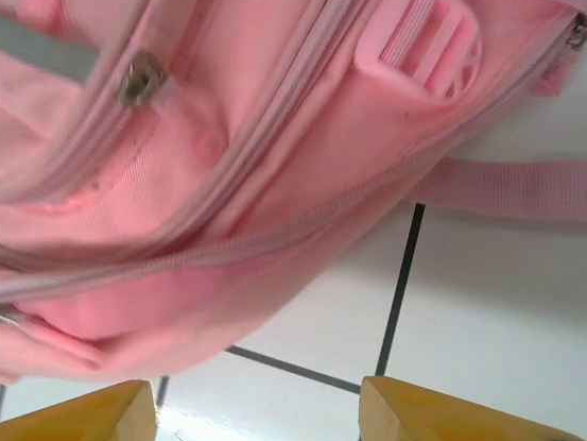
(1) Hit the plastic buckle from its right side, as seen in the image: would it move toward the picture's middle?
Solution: Yes
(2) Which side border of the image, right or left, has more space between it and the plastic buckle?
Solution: Left
